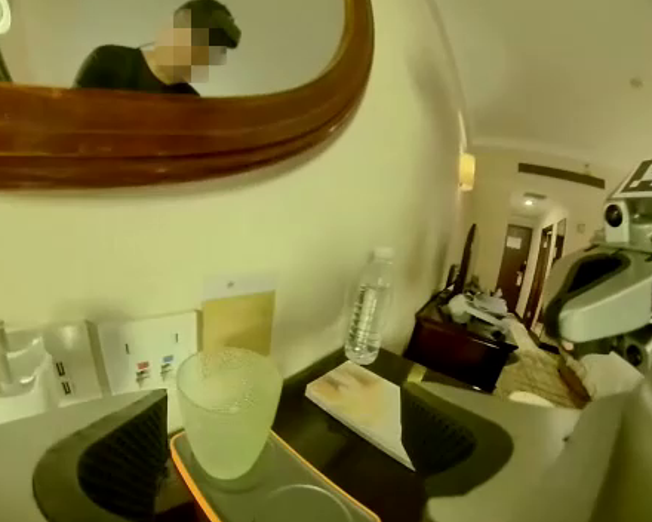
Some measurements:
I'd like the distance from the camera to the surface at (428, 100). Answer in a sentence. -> The scene depth at the surface at (428, 100) is 78.5 cm.
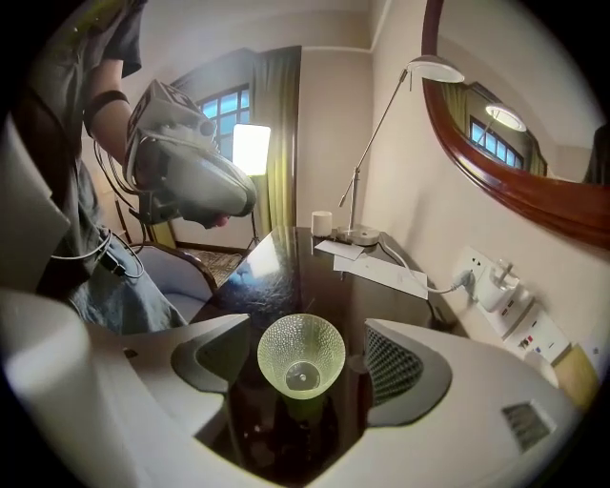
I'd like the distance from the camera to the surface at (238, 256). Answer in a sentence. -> The scene depth at the surface at (238, 256) is 183.9 cm.
